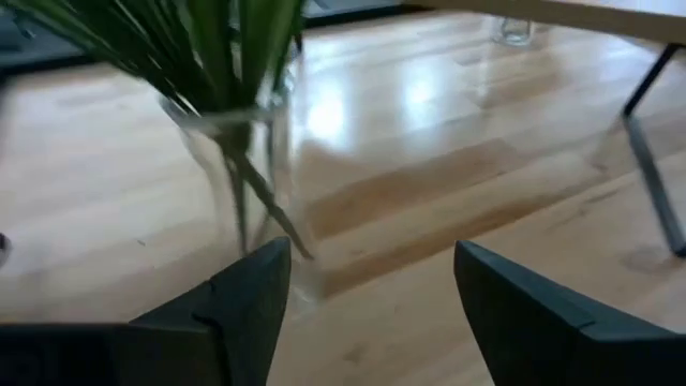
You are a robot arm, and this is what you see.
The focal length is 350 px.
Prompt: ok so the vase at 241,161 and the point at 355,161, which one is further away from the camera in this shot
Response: point at 355,161

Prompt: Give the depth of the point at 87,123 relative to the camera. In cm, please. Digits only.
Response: 34.4

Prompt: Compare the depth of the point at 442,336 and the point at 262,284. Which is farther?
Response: point at 442,336

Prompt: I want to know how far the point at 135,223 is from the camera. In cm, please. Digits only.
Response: 25.9

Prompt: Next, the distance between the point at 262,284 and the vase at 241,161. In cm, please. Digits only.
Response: 7.6

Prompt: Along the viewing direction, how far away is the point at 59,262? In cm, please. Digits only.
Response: 23.4

